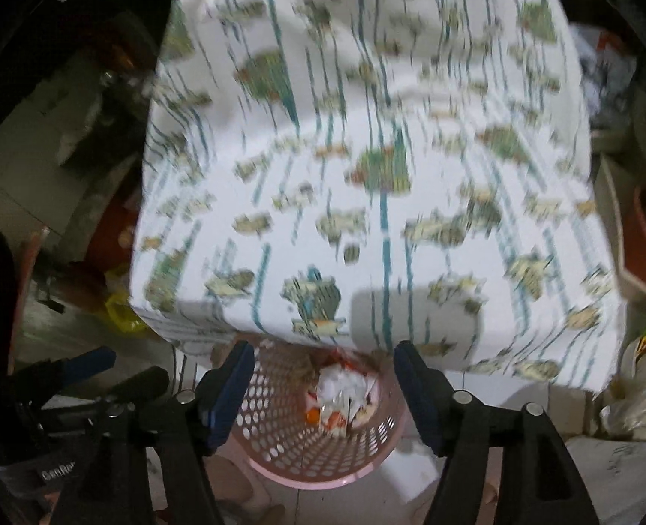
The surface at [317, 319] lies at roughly 0.19 m from the camera.
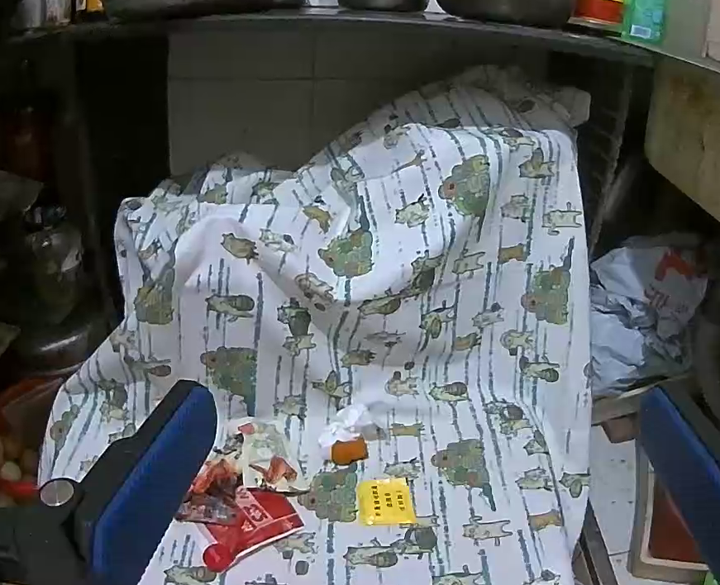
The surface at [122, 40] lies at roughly 0.68 m from the camera.
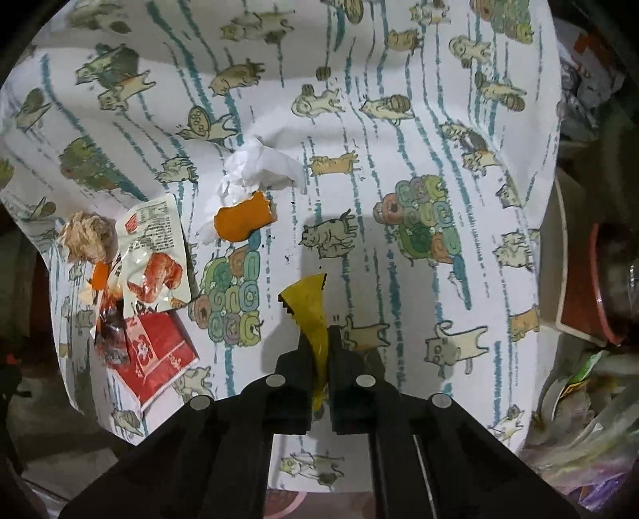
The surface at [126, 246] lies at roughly 0.17 m from the camera.
